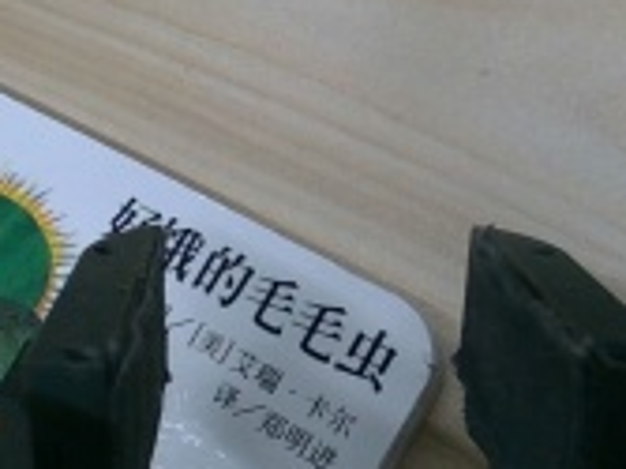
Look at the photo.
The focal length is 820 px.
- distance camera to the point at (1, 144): 14.2 cm
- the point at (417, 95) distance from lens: 14.2 cm
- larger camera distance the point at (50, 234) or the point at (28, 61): the point at (28, 61)
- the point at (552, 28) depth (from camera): 14.0 cm
